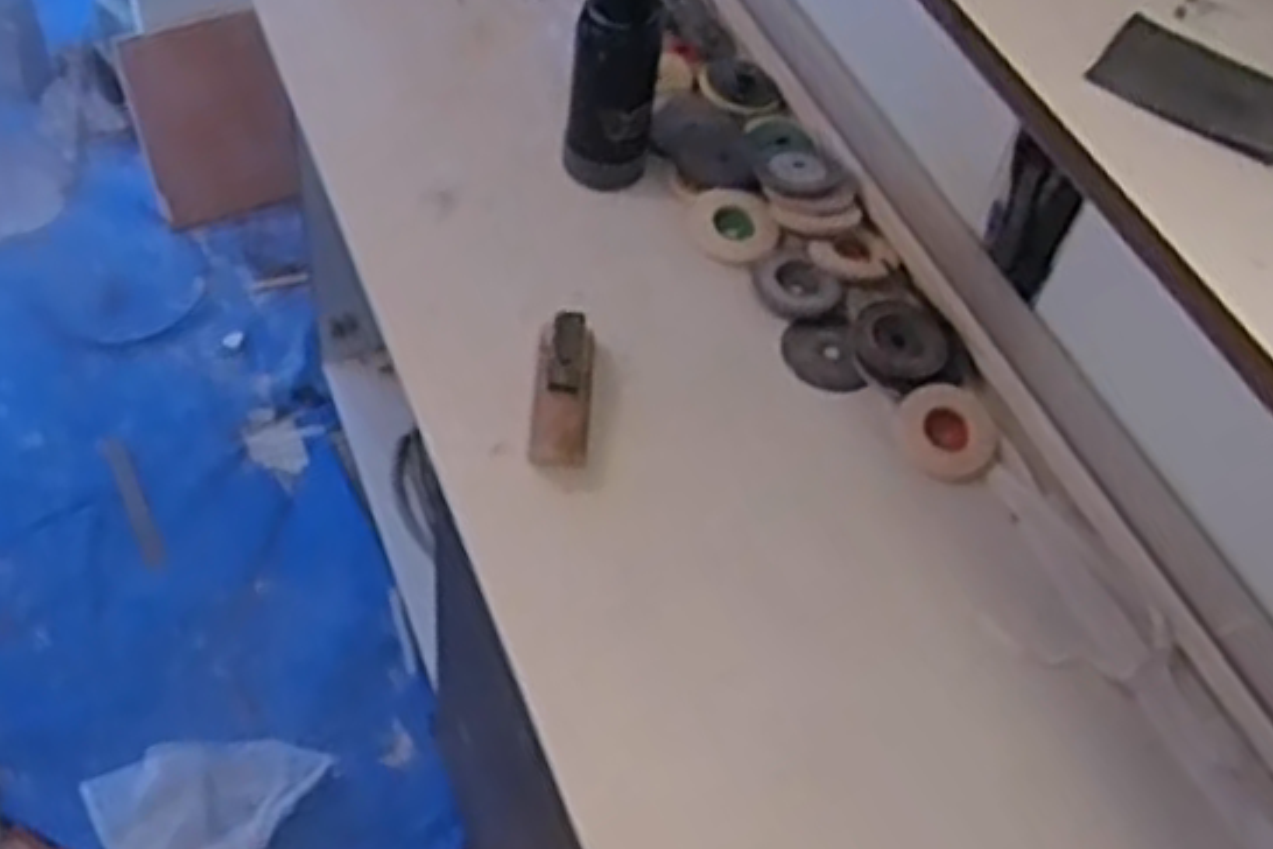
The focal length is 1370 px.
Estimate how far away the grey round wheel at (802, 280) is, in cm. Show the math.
Edge pixels: (759, 261), (829, 315)
True size ~ 9.0 cm
Size in pixels = sqrt((829 - 759)**2 + (315 - 261)**2) = 88 px
Depth = focal length * true size / size in pixels = 1370 * 9.0 / 88 = 140.1 cm
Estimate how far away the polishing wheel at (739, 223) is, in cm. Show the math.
Edge pixels: (690, 228), (779, 228)
True size ~ 9.6 cm
Size in pixels = 779 - 690 = 89 px
Depth = focal length * true size / size in pixels = 1370 * 9.6 / 89 = 147.8 cm
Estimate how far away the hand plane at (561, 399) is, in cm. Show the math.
Edge pixels: (570, 310), (556, 467)
True size ~ 14.7 cm
Size in pixels = sqrt((570 - 556)**2 + (467 - 310)**2) = 158 px
Depth = focal length * true size / size in pixels = 1370 * 14.7 / 158 = 127.5 cm
